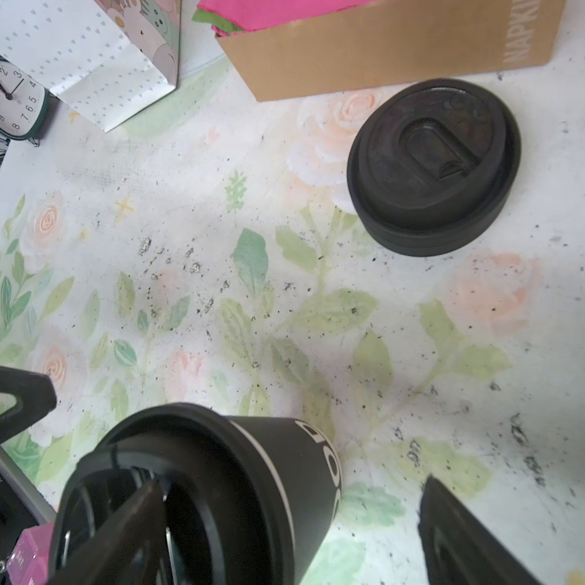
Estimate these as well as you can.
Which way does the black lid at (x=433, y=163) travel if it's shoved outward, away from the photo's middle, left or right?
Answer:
right
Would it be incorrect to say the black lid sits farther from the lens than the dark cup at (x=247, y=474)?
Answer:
no
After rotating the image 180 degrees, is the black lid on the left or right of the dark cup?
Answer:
left
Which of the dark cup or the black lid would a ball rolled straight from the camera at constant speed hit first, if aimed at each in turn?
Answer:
the dark cup
